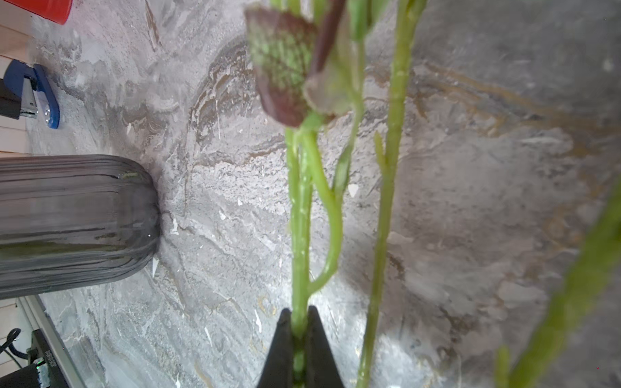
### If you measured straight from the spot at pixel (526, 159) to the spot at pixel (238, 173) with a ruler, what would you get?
about 14.1cm

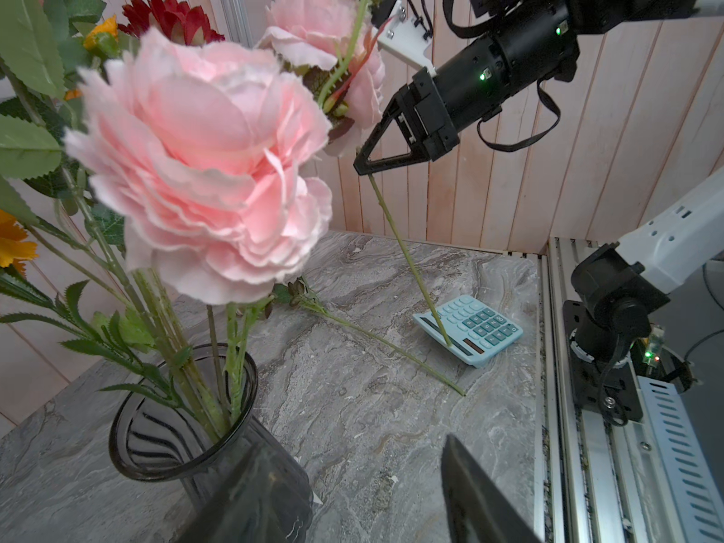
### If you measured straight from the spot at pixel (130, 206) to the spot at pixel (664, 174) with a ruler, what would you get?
about 79.8cm

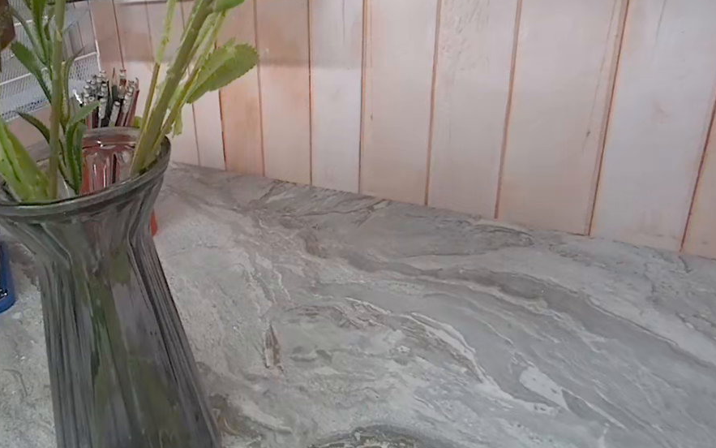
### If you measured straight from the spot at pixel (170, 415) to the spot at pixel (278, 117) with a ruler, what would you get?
about 51.4cm

